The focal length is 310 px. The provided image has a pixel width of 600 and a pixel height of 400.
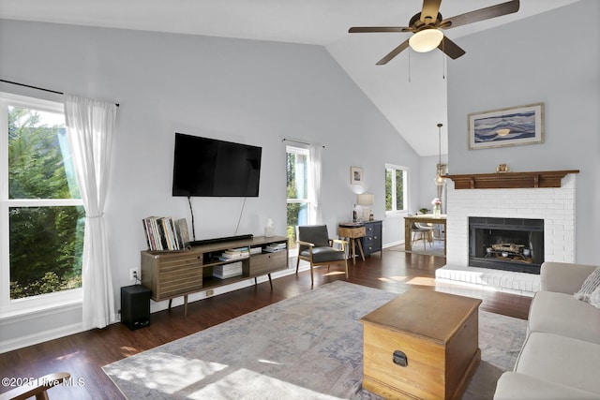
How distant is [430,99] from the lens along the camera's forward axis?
6.45 metres

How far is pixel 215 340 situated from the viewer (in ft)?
8.92

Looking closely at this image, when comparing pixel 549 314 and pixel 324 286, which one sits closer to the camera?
pixel 549 314

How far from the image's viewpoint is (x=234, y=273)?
3824mm

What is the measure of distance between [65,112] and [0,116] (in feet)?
1.46

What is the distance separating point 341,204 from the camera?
6242mm

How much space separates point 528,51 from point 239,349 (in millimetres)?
5381

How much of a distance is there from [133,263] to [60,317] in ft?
2.40

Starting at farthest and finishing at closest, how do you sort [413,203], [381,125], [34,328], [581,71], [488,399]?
1. [413,203]
2. [381,125]
3. [581,71]
4. [34,328]
5. [488,399]

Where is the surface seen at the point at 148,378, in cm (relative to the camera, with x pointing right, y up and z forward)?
(-104, -123, 215)

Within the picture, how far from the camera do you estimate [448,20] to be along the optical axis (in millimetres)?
2412

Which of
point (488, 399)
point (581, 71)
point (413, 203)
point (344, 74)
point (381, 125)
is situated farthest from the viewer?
point (413, 203)

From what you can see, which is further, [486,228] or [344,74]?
[344,74]

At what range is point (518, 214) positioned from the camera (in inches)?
180

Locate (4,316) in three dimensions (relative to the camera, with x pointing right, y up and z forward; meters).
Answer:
(-2.40, -0.94, 2.54)

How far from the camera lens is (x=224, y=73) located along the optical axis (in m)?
4.12

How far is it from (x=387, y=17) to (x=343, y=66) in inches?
72.3

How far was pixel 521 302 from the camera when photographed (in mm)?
3744

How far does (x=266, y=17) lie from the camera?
3.70 metres

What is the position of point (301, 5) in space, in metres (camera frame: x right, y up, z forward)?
(0.02, 2.21, 3.55)

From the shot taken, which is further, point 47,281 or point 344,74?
point 344,74

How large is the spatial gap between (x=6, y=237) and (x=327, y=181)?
14.7ft

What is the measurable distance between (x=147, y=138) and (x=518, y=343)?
13.3ft
